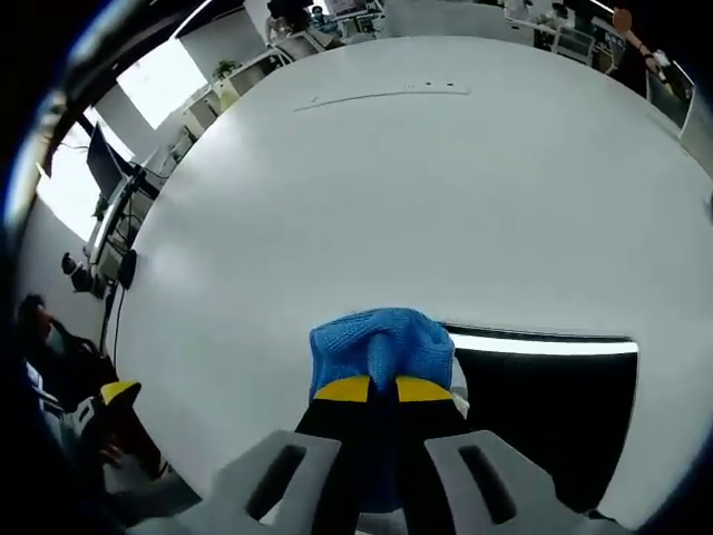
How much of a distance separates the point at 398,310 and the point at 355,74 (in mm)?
495

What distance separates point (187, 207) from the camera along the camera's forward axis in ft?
0.999

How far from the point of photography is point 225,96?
2.226 m

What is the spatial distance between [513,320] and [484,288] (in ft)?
0.096

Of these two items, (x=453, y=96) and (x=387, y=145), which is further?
(x=453, y=96)

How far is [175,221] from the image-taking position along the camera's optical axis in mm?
304

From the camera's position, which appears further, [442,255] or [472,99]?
[472,99]

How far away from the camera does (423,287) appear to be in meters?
0.152

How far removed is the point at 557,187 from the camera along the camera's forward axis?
15.2cm

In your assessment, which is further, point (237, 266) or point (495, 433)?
point (237, 266)

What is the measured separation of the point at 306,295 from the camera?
17.3 cm

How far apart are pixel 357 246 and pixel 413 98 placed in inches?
9.77

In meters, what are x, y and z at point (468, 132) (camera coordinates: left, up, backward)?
(-0.109, 0.151, -0.205)

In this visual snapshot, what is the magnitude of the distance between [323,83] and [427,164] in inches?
15.19

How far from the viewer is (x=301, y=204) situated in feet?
0.708

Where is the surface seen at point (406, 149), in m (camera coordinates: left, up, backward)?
(-0.038, 0.122, -0.212)

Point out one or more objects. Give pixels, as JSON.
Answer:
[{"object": "mirror", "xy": [553, 397]}]

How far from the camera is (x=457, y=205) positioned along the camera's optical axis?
0.170 m
